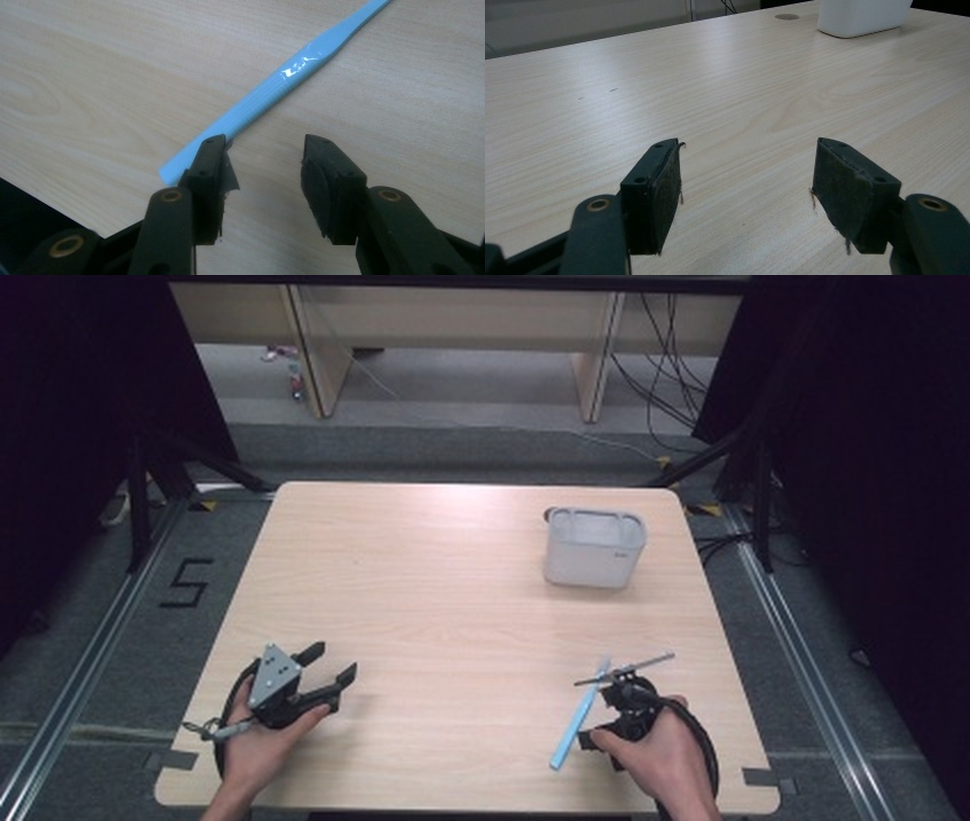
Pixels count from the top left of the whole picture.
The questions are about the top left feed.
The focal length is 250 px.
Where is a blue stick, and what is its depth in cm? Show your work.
Location: (275, 86)
Opposite edges: (267, 79), (282, 97)
Size in the image = √((282 − 267)² + (97 − 79)²) = 23 px
Actual size ≈ 1.2 cm
Depth = focal length × actual size / size in the image = 250 × 1.2 / 23 = 13.0 cm
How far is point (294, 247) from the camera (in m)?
0.134
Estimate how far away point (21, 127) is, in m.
0.177
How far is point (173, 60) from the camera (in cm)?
14.5
